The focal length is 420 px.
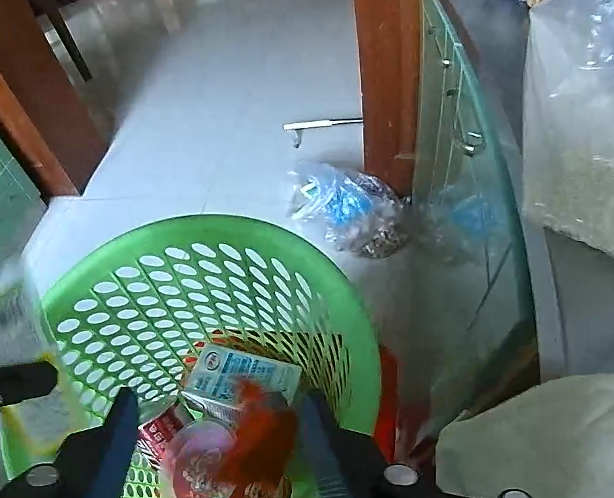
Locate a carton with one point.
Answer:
[227, 369]

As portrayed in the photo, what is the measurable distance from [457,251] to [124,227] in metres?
1.12

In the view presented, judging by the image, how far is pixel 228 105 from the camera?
1.69m

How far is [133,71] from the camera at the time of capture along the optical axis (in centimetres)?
205.2

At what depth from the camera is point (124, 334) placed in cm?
35.2

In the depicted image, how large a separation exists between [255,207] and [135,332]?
950 mm

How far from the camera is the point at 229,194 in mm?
1337

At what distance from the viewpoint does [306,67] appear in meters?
1.83

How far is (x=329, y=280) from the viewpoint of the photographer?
0.900 ft

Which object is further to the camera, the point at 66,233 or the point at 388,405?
the point at 66,233

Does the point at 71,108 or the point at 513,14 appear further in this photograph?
the point at 71,108

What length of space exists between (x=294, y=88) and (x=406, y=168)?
0.79m

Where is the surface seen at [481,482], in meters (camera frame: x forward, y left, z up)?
(0.197, -0.108, -0.127)

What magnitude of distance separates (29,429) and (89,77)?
8.175 ft

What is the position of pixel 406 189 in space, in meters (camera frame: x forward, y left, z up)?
(1.223, -0.305, 0.181)

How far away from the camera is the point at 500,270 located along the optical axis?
0.29 m

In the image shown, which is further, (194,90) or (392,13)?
(194,90)

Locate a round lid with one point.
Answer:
(205, 476)

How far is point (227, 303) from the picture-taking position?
366 mm
